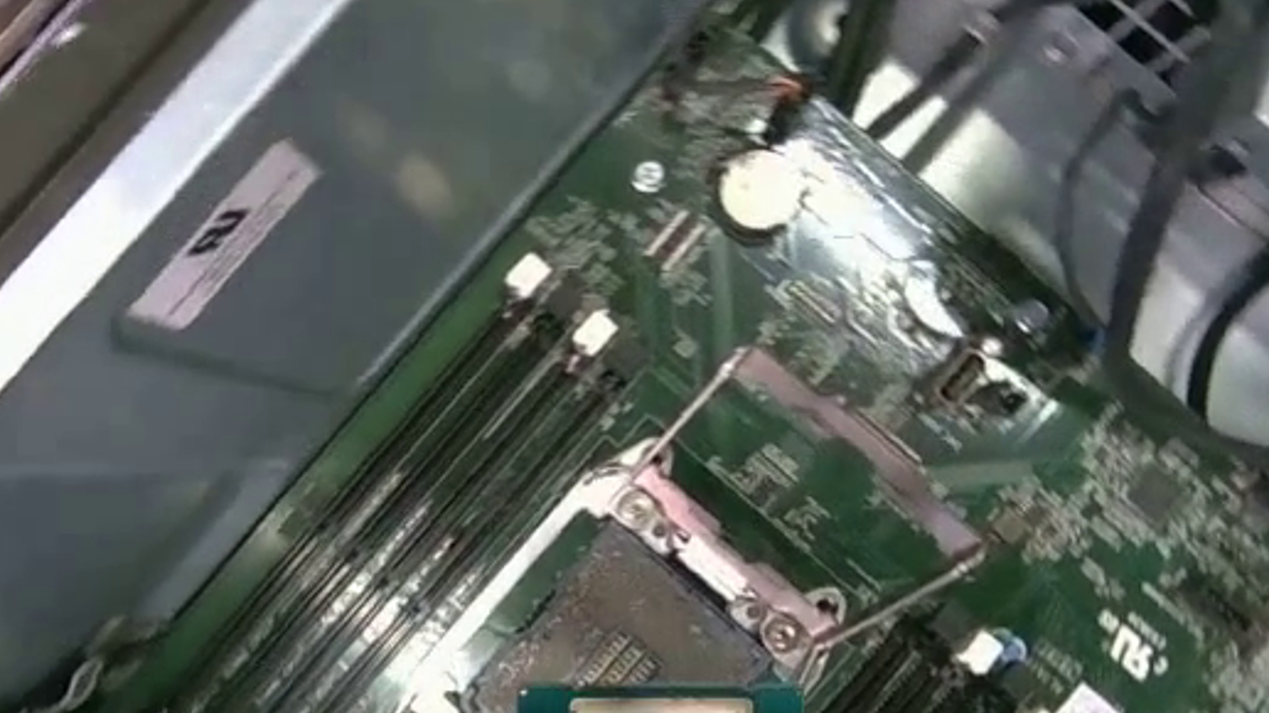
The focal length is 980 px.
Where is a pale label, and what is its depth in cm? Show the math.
Pixel: (227, 242)
Endpoints: (152, 325), (302, 153)
Span in pixels = √((302 - 152)² + (325 - 153)²) = 228 px
Actual span ≈ 3.1 cm
Depth = focal length · actual span / span in pixels = 980 · 3.1 / 228 = 13.3 cm
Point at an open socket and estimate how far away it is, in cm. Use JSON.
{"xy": [620, 615], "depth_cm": 23.7}
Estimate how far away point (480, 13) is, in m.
0.13
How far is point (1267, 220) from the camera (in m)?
0.25
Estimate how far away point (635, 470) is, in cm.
23.8
